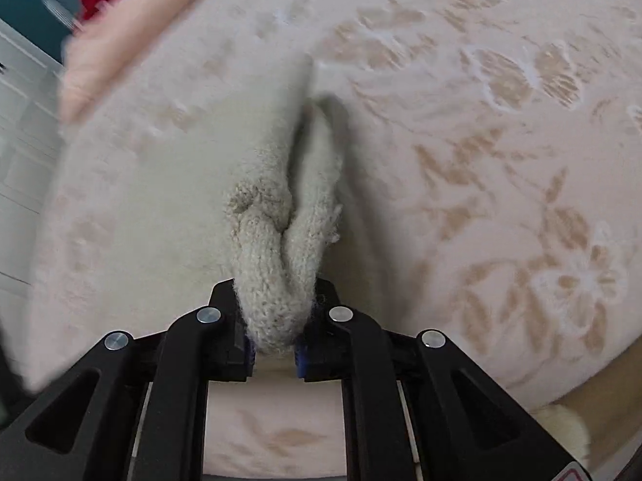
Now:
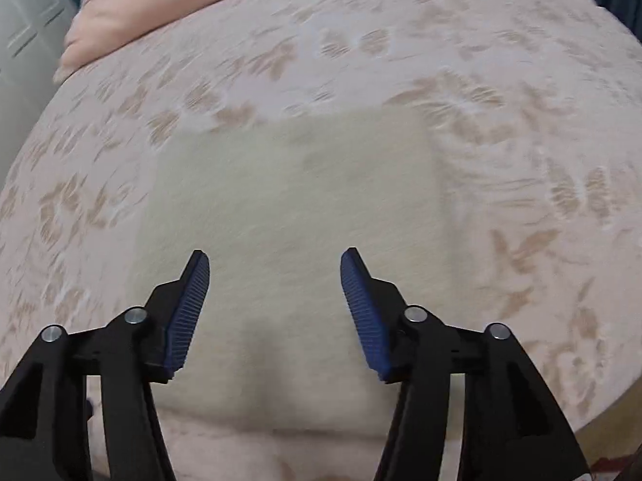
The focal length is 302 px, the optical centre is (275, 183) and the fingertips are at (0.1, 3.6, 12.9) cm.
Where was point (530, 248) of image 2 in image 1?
[468, 155]
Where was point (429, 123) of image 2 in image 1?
[345, 64]
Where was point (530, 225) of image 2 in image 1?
[464, 129]
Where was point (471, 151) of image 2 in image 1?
[388, 75]
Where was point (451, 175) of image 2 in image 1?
[368, 105]
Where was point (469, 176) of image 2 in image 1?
[386, 101]
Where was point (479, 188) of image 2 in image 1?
[399, 108]
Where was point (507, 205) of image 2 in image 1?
[434, 116]
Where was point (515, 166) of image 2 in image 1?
[441, 73]
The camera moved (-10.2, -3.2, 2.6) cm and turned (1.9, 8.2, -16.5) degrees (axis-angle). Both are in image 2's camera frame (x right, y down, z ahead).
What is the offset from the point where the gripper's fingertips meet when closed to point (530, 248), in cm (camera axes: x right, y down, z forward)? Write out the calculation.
In image 1: (468, 155)
Lens distortion: too large to triangulate
Estimated depth ≈ 18.1 cm
Right of the camera ≈ 21.5 cm
Down from the camera ≈ 5.5 cm
From the fingertips = (right, down, depth) − fingertips = (21.5, 5.5, 18.1) − (0.1, 3.6, 12.9) = (21.4, 1.9, 5.2) cm
Between the fingers? no
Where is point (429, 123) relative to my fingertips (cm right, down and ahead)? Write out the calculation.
In image 1: (345, 64)
Lens distortion: too large to triangulate
Estimated depth ≈ 29.1 cm
Right of the camera ≈ 16.6 cm
Down from the camera ≈ -6.5 cm
From the fingertips = (right, down, depth) − fingertips = (16.6, -6.5, 29.1) − (0.1, 3.6, 12.9) = (16.5, -10.1, 16.2) cm
Between the fingers? no
